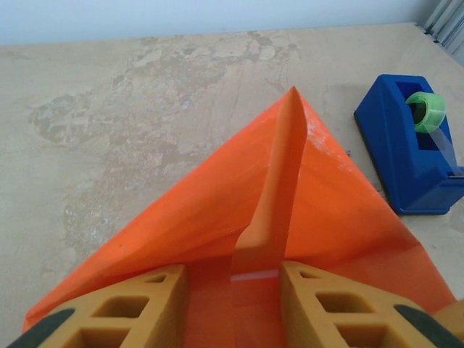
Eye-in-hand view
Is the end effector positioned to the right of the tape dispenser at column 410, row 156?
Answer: no
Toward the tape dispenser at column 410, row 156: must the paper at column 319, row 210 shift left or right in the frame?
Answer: right
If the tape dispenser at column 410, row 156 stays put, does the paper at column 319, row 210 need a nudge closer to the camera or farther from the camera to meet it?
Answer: farther
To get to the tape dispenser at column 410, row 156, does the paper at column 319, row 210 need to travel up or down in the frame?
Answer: up
